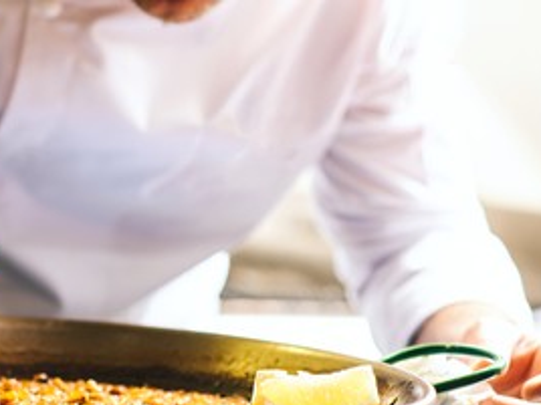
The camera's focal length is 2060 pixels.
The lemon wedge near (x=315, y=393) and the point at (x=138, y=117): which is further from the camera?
the point at (x=138, y=117)

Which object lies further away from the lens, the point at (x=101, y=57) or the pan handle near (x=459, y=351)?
the point at (x=101, y=57)

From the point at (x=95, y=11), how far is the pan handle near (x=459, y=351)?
approximately 0.42 meters

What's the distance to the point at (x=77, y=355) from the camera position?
approximately 1.34 meters

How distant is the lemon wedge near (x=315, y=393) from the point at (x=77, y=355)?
approximately 0.23 meters

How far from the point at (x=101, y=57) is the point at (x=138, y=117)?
approximately 0.06 meters

